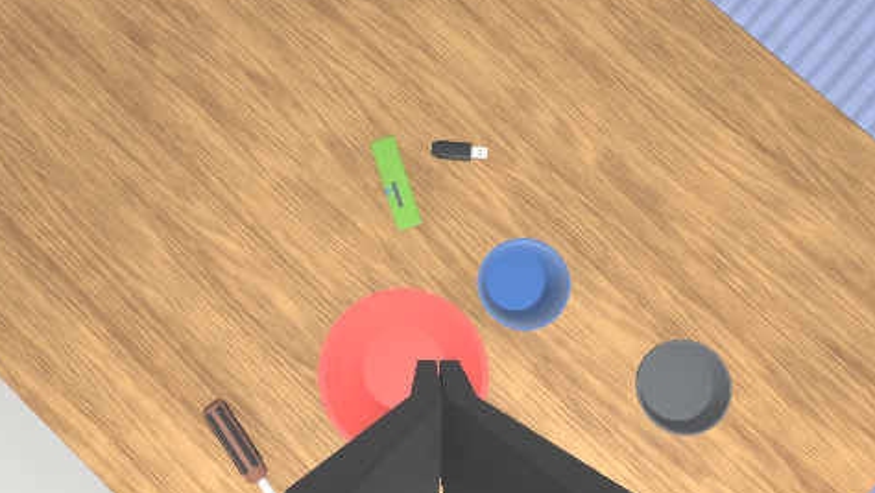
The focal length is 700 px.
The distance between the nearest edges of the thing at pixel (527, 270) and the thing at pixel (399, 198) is 2 in.
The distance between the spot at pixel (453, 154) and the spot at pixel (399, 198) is 2 in.
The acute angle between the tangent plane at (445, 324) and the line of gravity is 42 deg.
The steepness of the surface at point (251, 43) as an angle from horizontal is 0 deg.
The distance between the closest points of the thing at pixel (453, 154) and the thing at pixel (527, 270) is 3 in.
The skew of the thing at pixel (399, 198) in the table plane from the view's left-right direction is 72 deg.
